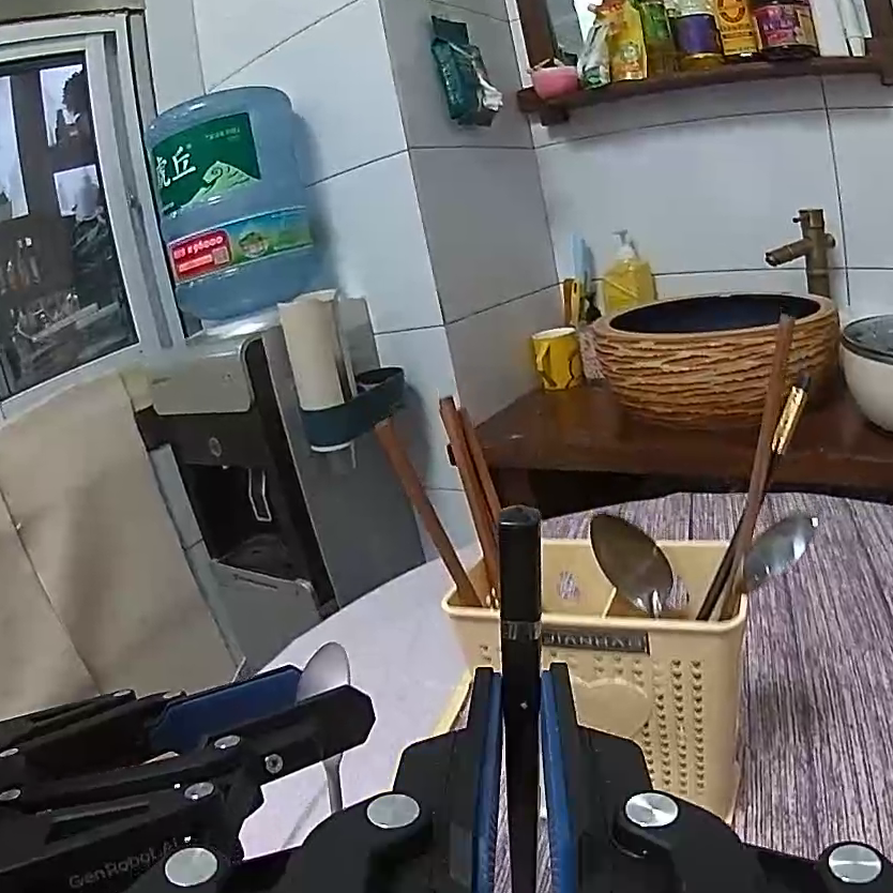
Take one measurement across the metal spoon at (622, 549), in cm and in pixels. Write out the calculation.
Physical size ≈ 5.7 cm
Opposite edges: (594, 515), (665, 601)
Size in the image = √((665 − 594)² + (601 − 515)²) = 112 px
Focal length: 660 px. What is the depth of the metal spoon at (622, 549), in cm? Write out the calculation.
Depth = focal length × physical size ÷ size in the image = 660 × 5.7 ÷ 112 = 33.6 cm
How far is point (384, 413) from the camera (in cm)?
102.6
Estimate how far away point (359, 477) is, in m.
1.120
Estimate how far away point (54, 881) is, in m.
0.086
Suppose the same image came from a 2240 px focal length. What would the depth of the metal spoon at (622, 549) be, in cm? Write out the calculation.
Depth = focal length × physical size ÷ size in the image = 2240 × 5.7 ÷ 112 = 114.0 cm
